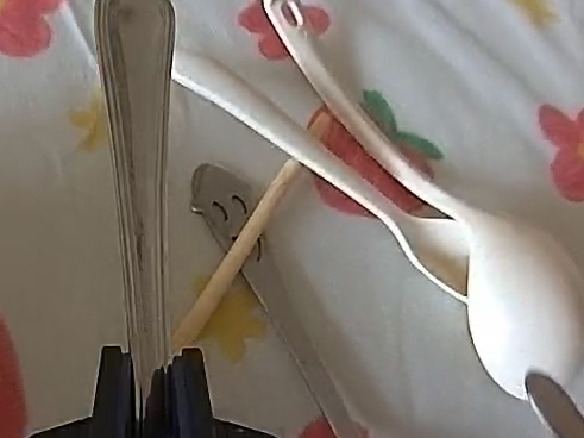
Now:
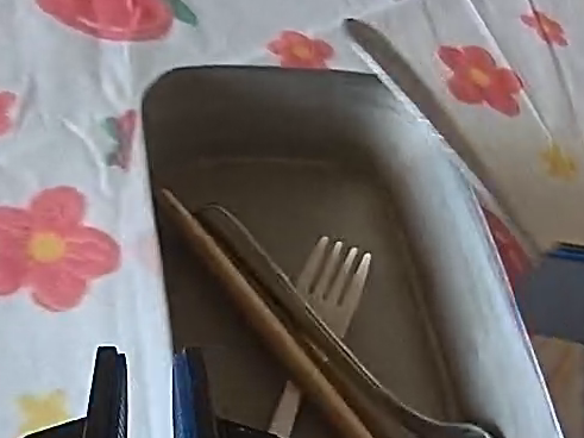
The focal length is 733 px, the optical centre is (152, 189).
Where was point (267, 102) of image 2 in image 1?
out of view
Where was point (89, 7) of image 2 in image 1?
out of view
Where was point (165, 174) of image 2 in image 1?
out of view
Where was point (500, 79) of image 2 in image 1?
out of view
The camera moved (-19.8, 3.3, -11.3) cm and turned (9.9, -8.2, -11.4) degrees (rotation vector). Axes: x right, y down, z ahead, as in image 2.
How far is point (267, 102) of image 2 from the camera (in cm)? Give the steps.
Match in image 1: out of view, so can't triangulate
Estimated depth ~ 29.0 cm
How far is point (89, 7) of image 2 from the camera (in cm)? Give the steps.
Match in image 1: out of view, so can't triangulate
Estimated depth ~ 36.9 cm
